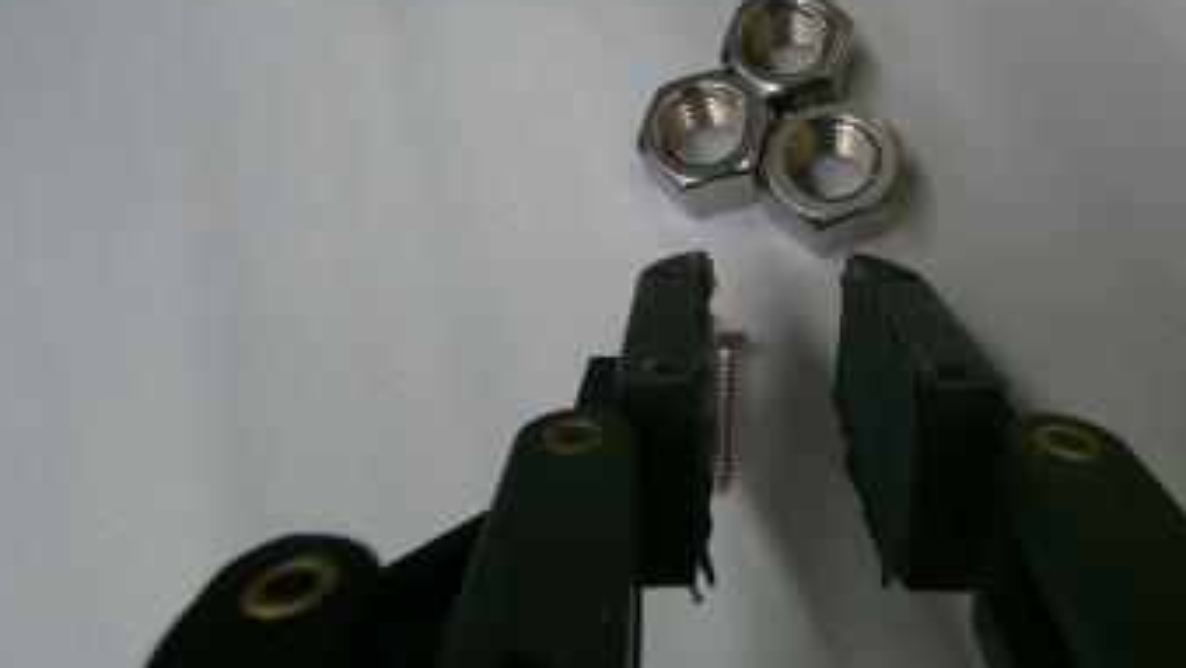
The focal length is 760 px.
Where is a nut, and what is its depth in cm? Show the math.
Pixel: (830, 127)
Opposite edges: (829, 106), (829, 250)
Apparent size = 250 - 106 = 144 px
True size: about 2.2 cm
Distance from the camera = focal length * true size / apparent size = 760 * 2.2 / 144 = 11.6 cm
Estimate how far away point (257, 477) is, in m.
0.127
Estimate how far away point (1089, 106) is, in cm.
12.7
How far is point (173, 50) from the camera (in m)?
0.164
